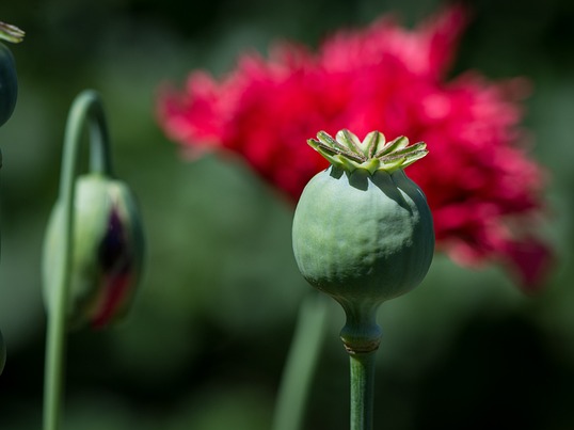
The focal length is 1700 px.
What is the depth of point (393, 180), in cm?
38.3
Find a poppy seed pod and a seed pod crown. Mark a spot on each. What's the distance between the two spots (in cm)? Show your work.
Poppy seed pod: pixel (363, 224), depth ~ 37.9 cm
Seed pod crown: pixel (367, 150), depth ~ 39.0 cm
Gap in the image plane ~ 1.7 cm
Depth gap = 39.0 - 37.9 = 1.1 cm
Total distance = sqrt(gap in the image plane**2 + depth gap**2) = sqrt(1.7**2 + 1.1**2) = 2.0 cm
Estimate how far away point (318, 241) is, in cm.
38.1
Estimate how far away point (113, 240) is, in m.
0.549
